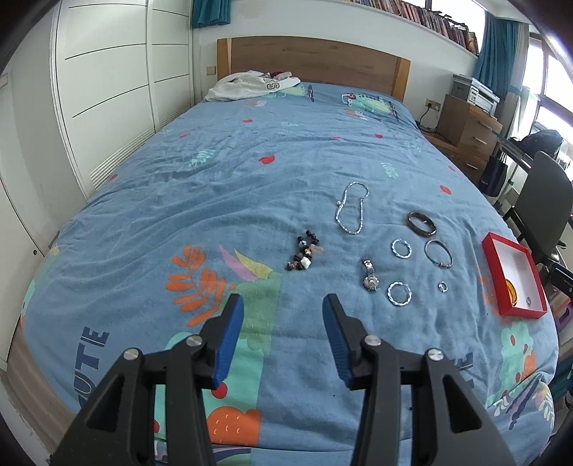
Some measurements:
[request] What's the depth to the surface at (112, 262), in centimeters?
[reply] 30.8 centimeters
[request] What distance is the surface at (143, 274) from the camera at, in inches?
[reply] 11.5 inches
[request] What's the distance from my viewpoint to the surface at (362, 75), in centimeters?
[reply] 129.7 centimeters
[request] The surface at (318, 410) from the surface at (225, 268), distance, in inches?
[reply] 9.0 inches
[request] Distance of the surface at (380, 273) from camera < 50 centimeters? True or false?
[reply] true
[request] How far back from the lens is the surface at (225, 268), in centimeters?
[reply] 31.2 centimeters
